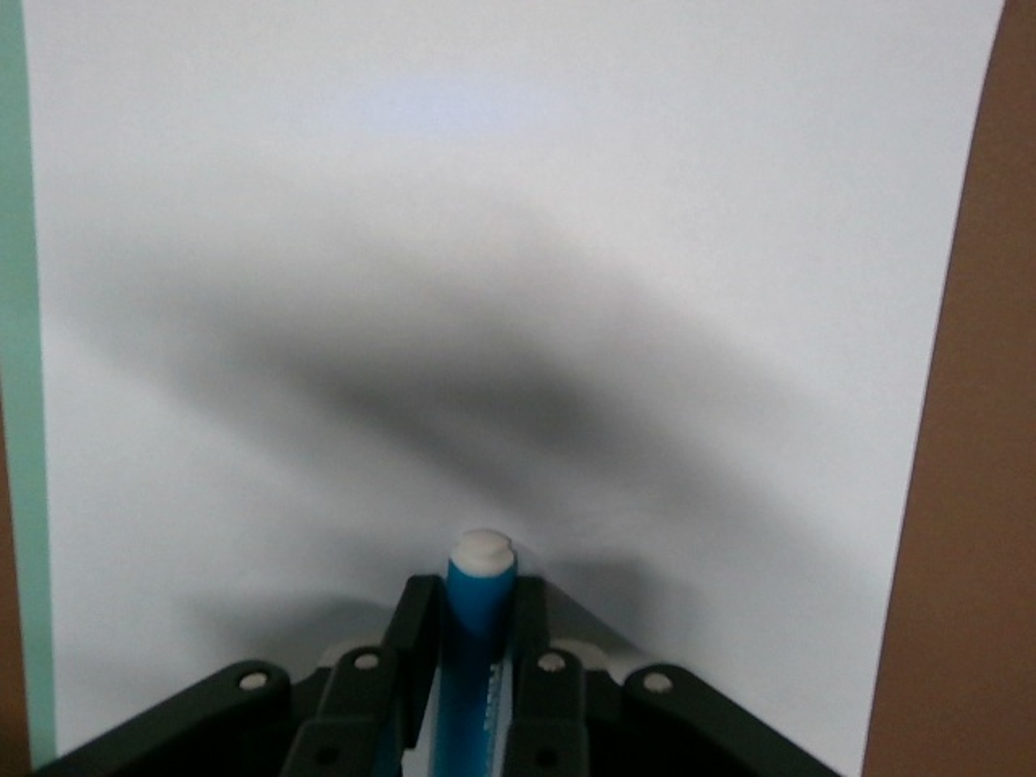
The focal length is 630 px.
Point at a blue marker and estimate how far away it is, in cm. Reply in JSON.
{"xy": [479, 575], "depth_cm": 14.3}
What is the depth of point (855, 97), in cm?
13.9
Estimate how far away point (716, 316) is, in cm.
14.6
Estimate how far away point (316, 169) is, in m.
0.140
